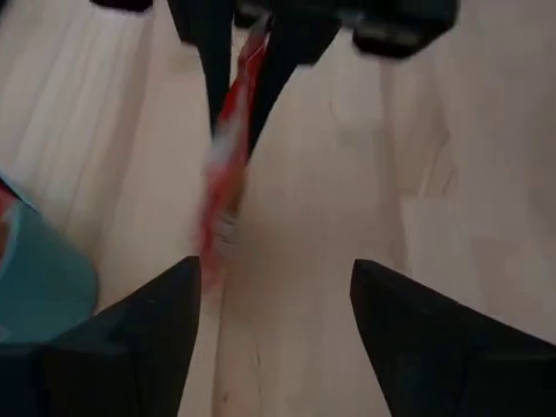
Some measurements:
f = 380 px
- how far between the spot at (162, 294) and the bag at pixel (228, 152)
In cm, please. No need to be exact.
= 9
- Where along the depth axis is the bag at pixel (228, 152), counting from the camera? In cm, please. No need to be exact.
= 16
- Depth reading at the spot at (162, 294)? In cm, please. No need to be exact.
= 8
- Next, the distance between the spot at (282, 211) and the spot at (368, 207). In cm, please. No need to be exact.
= 7
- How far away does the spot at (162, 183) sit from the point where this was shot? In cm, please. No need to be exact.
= 34
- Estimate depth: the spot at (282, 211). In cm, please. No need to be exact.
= 31
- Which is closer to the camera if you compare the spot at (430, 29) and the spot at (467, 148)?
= spot at (430, 29)
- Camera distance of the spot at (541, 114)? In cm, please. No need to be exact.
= 32
